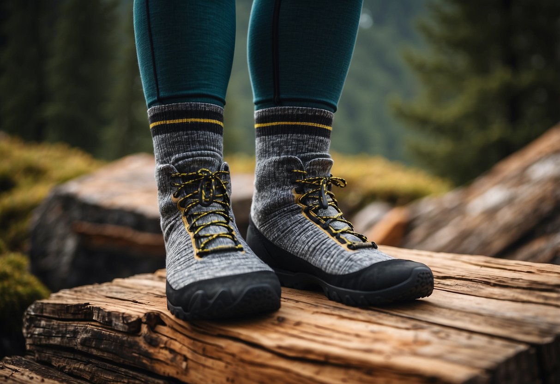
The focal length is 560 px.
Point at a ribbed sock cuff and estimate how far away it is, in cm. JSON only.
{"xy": [292, 131], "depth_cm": 62.9}
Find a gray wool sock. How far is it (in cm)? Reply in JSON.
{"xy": [196, 195], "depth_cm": 60.1}
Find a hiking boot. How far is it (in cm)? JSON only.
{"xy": [322, 239], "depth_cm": 59.9}
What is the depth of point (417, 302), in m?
0.571
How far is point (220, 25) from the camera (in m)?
0.605
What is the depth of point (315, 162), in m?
0.632
